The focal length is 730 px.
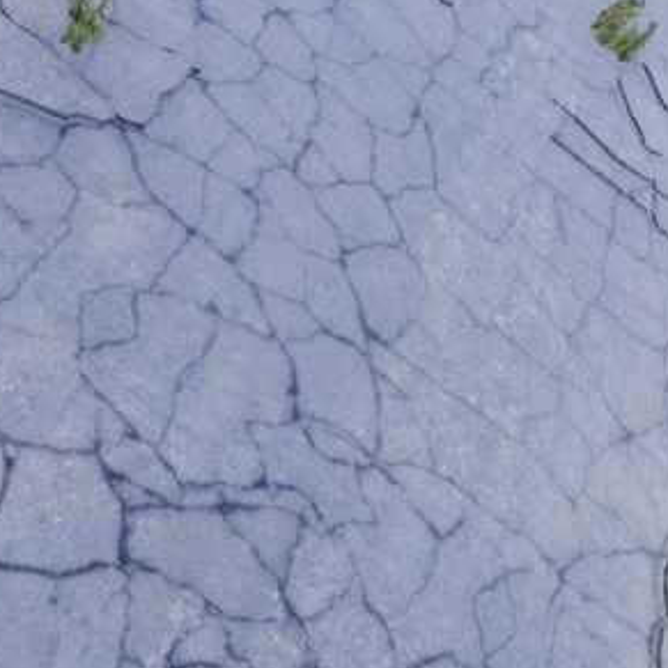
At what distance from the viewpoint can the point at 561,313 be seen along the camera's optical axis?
6.62 m

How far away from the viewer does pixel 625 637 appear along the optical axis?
18.3 ft

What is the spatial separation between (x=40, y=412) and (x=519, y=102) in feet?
19.1

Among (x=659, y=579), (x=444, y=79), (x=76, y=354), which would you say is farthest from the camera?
(x=444, y=79)

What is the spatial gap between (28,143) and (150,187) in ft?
2.59

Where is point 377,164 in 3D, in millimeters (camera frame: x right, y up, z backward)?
(303, 1362, -5953)

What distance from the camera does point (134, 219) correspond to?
173 inches

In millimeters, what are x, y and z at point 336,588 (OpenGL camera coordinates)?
(-21, -1458, -4301)

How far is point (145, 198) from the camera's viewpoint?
14.8 feet

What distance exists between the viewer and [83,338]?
3904 millimetres

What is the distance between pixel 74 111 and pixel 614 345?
4970mm

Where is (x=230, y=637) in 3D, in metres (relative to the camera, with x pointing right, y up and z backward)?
(-0.56, -1.57, -3.81)

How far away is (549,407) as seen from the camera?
6049 mm

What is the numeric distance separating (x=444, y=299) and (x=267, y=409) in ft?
6.40

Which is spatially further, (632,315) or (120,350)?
(632,315)

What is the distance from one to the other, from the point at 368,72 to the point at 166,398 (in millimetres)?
3656

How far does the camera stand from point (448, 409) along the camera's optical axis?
539cm

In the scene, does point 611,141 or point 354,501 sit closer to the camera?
point 354,501

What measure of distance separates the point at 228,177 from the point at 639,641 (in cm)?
436

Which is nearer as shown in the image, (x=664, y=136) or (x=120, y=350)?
(x=120, y=350)

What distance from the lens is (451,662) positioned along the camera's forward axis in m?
4.59

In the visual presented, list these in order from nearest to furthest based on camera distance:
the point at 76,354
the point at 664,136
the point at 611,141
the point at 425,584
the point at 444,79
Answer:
1. the point at 76,354
2. the point at 425,584
3. the point at 444,79
4. the point at 611,141
5. the point at 664,136

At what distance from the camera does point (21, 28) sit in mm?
4402
